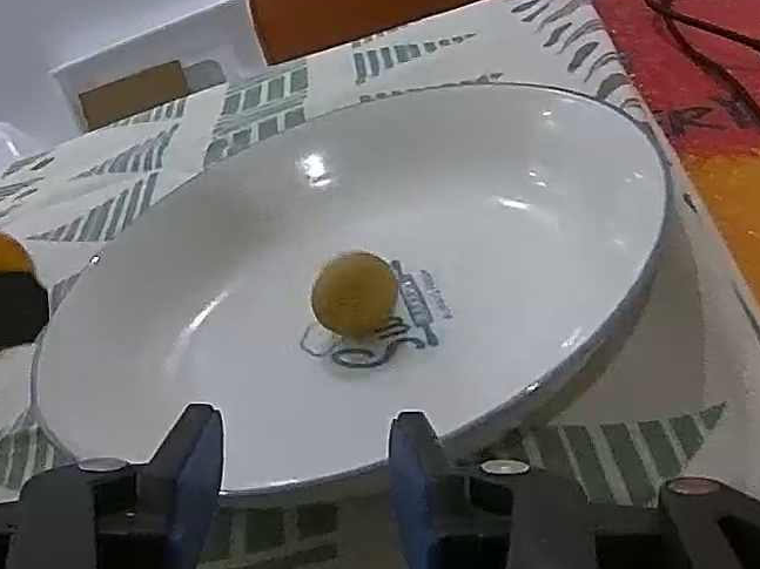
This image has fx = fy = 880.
**Is the white plate at pixel column 513, row 209 closer to the image's right edge than to its left edge?**
yes

**Drag the white plate at pixel column 513, row 209 horizontally toward the nearest side edge of the frame. Which of its sides is at the back, right or left?**
left

